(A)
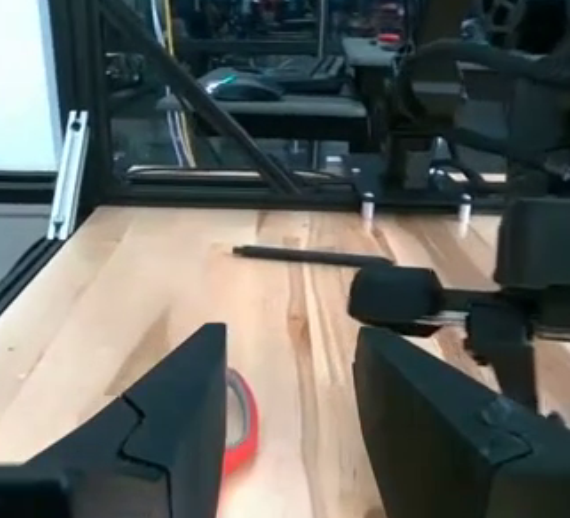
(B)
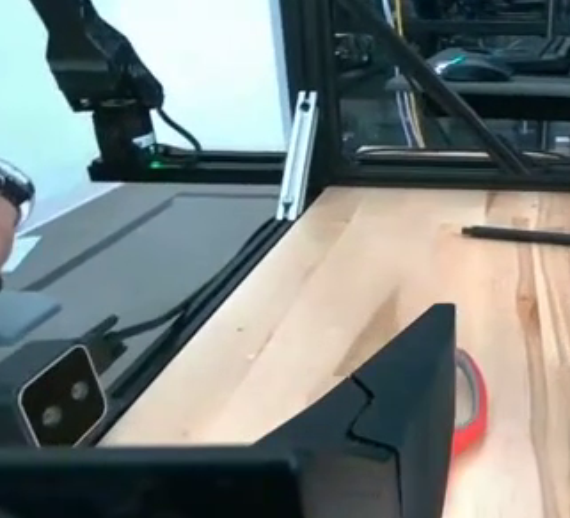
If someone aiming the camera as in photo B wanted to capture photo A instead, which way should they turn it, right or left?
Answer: right
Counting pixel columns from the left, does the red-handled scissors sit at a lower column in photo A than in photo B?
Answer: yes
